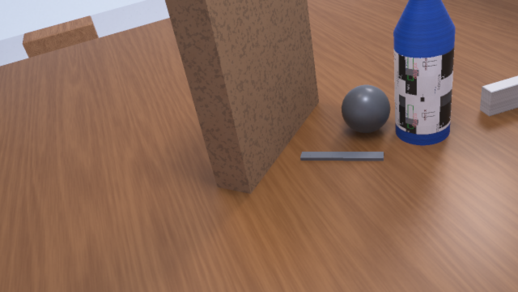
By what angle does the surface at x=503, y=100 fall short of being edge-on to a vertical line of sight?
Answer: Approximately 0 degrees.
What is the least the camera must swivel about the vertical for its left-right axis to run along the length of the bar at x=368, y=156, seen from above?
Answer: Approximately 14 degrees.
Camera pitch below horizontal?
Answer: Approximately 33 degrees.
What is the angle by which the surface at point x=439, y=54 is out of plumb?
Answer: Approximately 1 degree.
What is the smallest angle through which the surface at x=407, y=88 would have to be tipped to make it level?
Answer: Approximately 90 degrees.
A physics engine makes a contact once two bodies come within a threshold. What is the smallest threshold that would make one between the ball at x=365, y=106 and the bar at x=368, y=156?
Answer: Approximately 1 inch.
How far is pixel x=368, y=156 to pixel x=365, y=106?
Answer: Approximately 2 inches.
